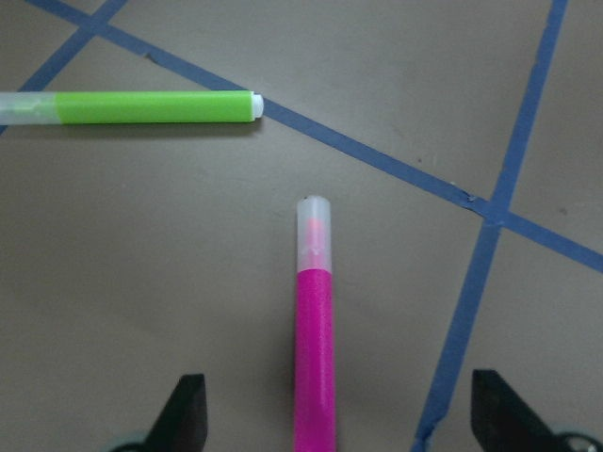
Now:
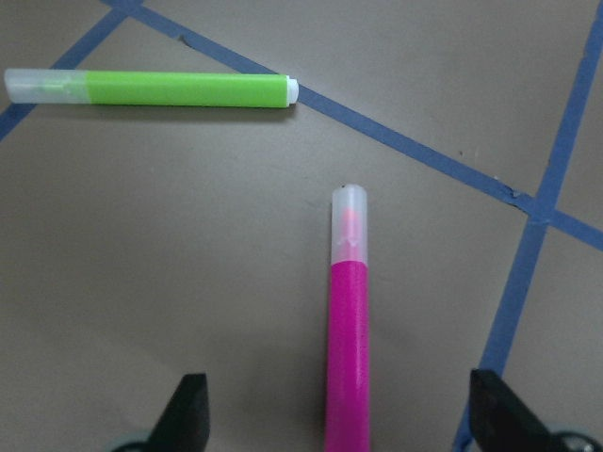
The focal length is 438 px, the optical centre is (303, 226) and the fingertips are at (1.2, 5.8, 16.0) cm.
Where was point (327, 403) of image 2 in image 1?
[295, 399]
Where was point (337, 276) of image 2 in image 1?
[303, 284]
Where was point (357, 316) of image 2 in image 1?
[322, 322]
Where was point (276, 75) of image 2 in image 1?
[241, 91]
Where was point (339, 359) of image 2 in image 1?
[306, 364]
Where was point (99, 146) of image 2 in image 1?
[71, 165]
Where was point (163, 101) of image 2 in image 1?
[132, 119]
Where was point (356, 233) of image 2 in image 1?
[320, 242]
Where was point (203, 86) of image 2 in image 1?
[170, 104]
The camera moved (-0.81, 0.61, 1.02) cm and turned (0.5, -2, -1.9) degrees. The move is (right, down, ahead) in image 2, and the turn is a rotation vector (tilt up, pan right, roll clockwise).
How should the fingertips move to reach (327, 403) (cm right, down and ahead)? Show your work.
Match in image 1: (295, 399)
Lens distortion: small
With the camera's turn undone = (295, 399) rotated by (-0.5, 2, 1.9) degrees = (304, 403)
Disparity in x = 304 − 327 = -23 px
Pixels from centre = 304 − 303 = 1 px
Depth = (focal length × move right − pixels from centre × move ahead) ÷ disparity = (438 × (-0.81) − 1 × 1.02) ÷ (-23) = (-354.78 − 1.02) ÷ (-23) = -355.8 ÷ (-23) = 15.5 cm
Right of the camera = (x − centre x) × depth ÷ focal length = (327 − 303) × 15.5 ÷ 438 = 0.8 cm
Down from the camera = (y − centre y) × depth ÷ focal length = (403 − 226) × 15.5 ÷ 438 = 6.3 cm
Offset = (right, down, depth) − fingertips = (0.8, 6.3, 15.5) − (1.2, 5.8, 16.0) = (-0.4, 0.5, -0.5) cm
Between the fingers? yes
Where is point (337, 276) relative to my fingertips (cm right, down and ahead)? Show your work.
Match in image 1: (303, 284)
Lens distortion: small
With the camera's turn undone = (303, 284) rotated by (-0.5, 2, 1.9) degrees = (316, 288)
Disparity in x = 316 − 337 = -21 px
Pixels from centre = 316 − 303 = 13 px
Depth = (focal length × move right − pixels from centre × move ahead) ÷ disparity = (438 × (-0.81) − 13 × 1.02) ÷ (-21) = (-354.78 − 13.26) ÷ (-21) = -368.04 ÷ (-21) = 17.5 cm
Right of the camera = (x − centre x) × depth ÷ focal length = (337 − 303) × 17.5 ÷ 438 = 1.4 cm
Down from the camera = (y − centre y) × depth ÷ focal length = (276 − 226) × 17.5 ÷ 438 = 2.0 cm
Offset = (right, down, depth) − fingertips = (1.4, 2.0, 17.5) − (1.2, 5.8, 16.0) = (0.2, -3.8, 1.5) cm
Between the fingers? no
